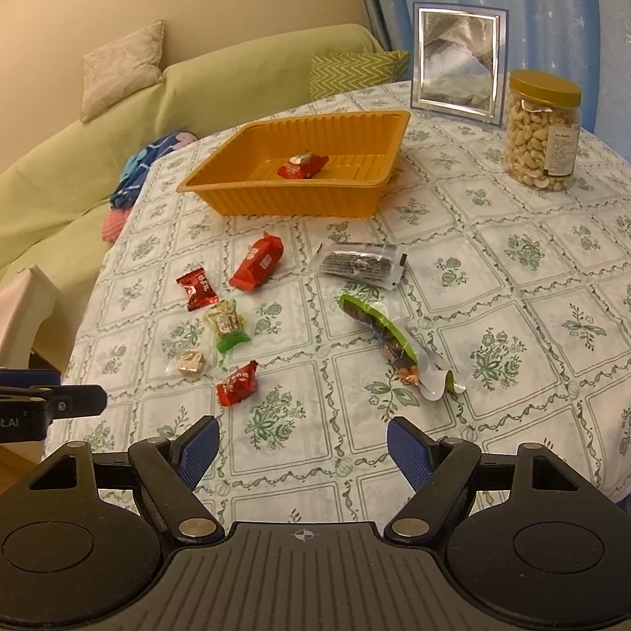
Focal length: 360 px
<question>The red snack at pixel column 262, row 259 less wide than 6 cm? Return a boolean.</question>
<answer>True</answer>
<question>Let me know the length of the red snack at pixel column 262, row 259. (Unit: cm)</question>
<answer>Roughly 6.4 cm.</answer>
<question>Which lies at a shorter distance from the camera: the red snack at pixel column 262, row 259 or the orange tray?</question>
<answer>The red snack.</answer>
